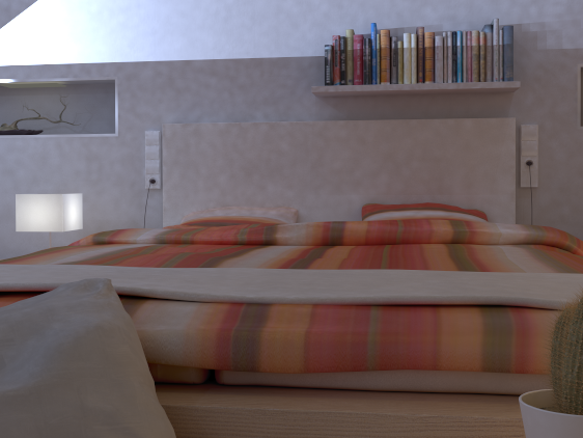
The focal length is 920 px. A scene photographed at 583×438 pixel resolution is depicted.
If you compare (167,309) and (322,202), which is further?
(322,202)

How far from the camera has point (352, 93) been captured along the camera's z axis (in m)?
4.30

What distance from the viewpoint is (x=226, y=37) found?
446 cm

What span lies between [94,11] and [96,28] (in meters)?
0.08

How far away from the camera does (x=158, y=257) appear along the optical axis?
247 cm

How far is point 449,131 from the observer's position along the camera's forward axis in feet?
14.0

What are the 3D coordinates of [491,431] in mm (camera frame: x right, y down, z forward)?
(294, 313, 1389)

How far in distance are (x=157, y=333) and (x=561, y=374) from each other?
0.68 meters

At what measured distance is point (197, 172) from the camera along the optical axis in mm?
4401

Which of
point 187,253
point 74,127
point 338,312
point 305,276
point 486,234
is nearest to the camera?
point 338,312

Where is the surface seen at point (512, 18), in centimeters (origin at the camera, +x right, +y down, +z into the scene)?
(102, -93, 431)

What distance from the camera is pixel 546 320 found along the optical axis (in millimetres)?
1533

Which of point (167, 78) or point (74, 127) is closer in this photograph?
point (167, 78)

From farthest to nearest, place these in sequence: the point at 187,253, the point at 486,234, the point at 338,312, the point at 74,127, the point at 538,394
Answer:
the point at 74,127 → the point at 486,234 → the point at 187,253 → the point at 338,312 → the point at 538,394

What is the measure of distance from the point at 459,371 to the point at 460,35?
2863 millimetres

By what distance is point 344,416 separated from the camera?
4.63 ft

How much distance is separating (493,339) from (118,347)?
59 cm

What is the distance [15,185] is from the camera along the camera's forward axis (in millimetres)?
4618

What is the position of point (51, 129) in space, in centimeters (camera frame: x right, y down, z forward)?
(-130, -49, 490)

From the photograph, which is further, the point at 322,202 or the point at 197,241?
the point at 322,202

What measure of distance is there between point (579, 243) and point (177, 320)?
7.01 feet

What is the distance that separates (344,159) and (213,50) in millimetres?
849

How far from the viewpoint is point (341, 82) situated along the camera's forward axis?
13.8ft
